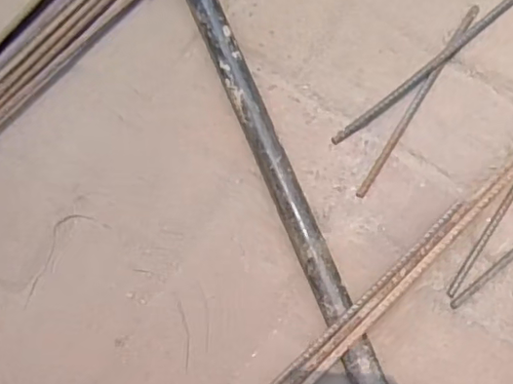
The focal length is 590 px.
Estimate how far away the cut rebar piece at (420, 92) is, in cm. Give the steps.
Edges: (476, 5), (357, 197)
Actual span: about 22.5 cm
Span in pixels = sqrt((476 - 357)^2 + (197 - 5)^2) = 226 px
Depth = focal length * actual span / span in pixels = 590 * 22.5 / 226 = 58.7 cm
